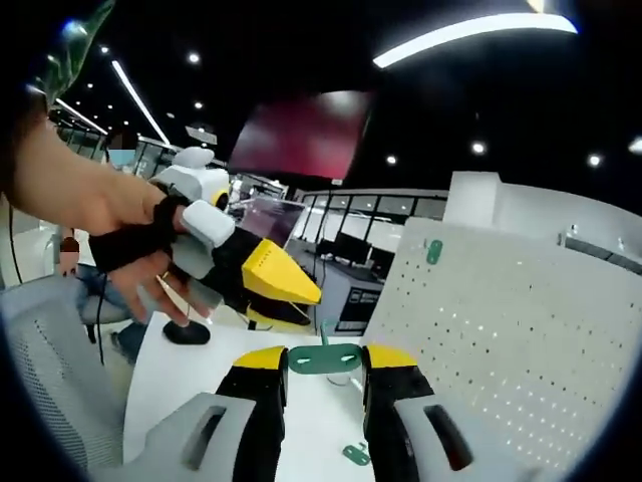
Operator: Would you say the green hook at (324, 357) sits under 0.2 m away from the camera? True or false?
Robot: true
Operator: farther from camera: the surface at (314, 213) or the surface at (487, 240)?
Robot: the surface at (314, 213)
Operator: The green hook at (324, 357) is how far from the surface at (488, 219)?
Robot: 2.68 m
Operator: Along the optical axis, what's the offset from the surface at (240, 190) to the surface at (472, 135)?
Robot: -3.41 m
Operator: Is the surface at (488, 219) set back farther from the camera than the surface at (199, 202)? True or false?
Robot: true
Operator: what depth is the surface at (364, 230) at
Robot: 4.72 m
